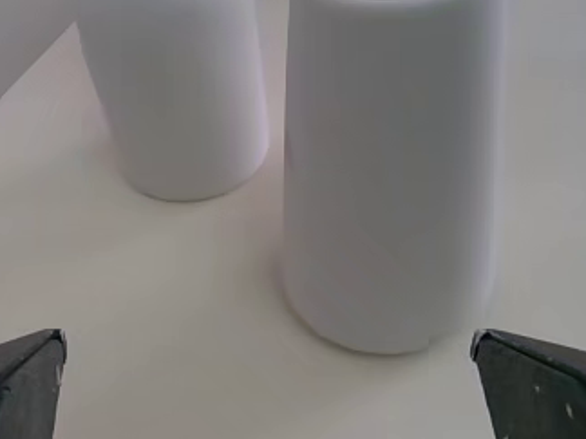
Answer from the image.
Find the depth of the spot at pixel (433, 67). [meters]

0.191 meters.

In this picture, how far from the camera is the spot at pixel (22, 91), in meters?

0.409 meters.

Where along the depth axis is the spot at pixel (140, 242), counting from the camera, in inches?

12.4 inches.

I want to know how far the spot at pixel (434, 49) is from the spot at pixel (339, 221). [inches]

2.4 inches.

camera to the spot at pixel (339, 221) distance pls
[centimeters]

22.7 centimeters.

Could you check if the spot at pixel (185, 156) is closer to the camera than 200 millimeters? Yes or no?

No.

